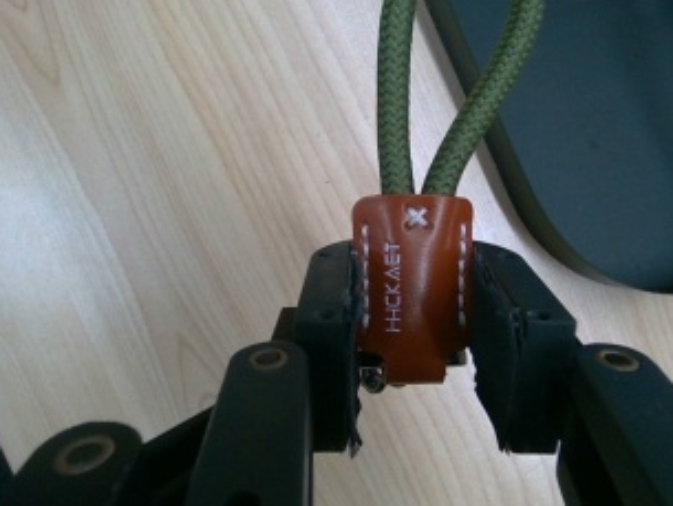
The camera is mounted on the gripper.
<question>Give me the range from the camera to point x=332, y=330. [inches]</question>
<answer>2.9</answer>
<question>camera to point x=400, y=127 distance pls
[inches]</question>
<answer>3.6</answer>
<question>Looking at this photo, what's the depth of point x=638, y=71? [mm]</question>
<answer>234</answer>
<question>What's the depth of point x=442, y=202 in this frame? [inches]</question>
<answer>3.4</answer>
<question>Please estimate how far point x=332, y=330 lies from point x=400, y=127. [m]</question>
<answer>0.042</answer>
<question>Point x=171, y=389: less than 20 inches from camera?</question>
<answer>yes</answer>
